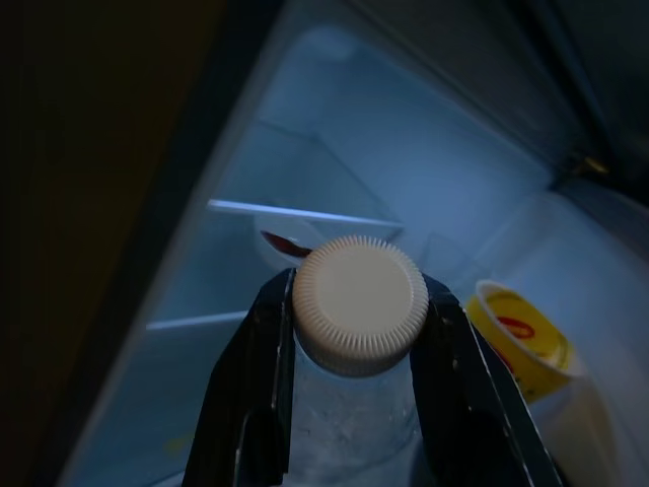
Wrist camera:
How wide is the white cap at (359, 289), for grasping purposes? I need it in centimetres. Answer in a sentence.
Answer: For the white cap at (359, 289), the width is 2.8 centimetres.
